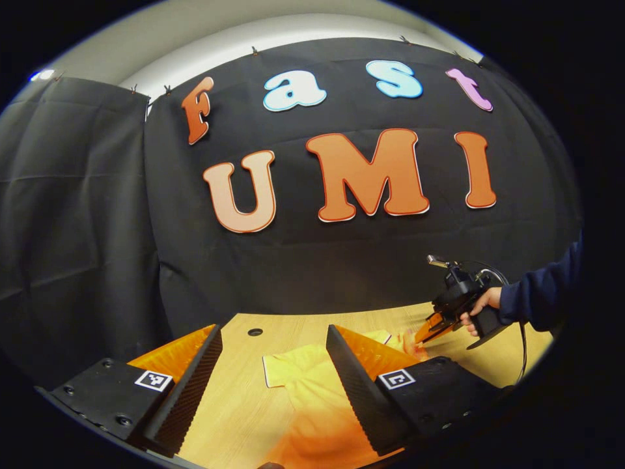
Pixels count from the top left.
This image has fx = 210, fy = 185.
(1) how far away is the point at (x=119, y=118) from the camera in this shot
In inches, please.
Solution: 22.0 inches
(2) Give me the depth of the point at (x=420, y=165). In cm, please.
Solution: 62.6 centimetres
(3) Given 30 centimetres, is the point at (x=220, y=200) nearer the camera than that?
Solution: no
